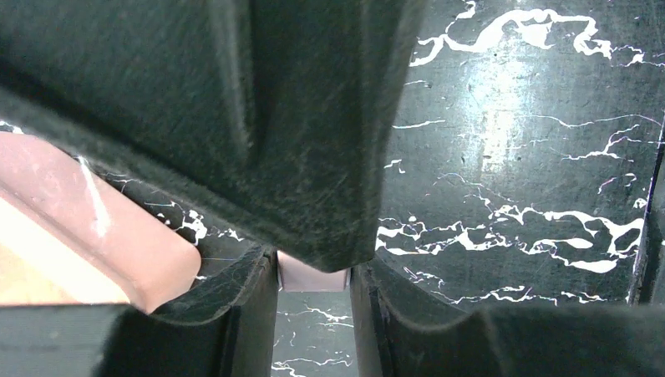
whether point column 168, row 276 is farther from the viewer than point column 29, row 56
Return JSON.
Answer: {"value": true}
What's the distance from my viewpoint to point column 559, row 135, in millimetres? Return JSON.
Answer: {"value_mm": 238}
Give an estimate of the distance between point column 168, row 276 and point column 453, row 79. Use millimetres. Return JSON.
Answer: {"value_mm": 232}
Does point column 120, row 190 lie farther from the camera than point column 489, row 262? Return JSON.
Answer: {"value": true}
